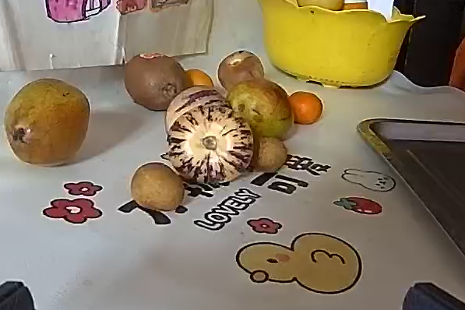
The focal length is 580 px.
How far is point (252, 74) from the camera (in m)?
0.586
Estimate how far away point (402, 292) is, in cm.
26.3
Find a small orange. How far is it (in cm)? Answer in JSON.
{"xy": [310, 101], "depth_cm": 52.4}
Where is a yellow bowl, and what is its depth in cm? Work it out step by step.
Position in the image: (318, 44)
Opposite edges: (264, 31), (398, 53)
Size in pixels = √((398 − 264)² + (53 − 31)²) = 136 px
Real size ≈ 16.5 cm
Distance from the camera = focal length × real size ÷ size in pixels = 580 × 16.5 ÷ 136 = 70.4 cm
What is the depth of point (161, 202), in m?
0.312
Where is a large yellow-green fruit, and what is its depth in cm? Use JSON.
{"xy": [46, 115], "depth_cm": 32.8}
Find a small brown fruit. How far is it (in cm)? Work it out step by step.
Position in the image: (154, 76)
Opposite edges: (125, 82), (184, 82)
Size in pixels = 184 − 125 = 59 px
Real size ≈ 5.2 cm
Distance from the camera = focal length × real size ÷ size in pixels = 580 × 5.2 ÷ 59 = 51.1 cm
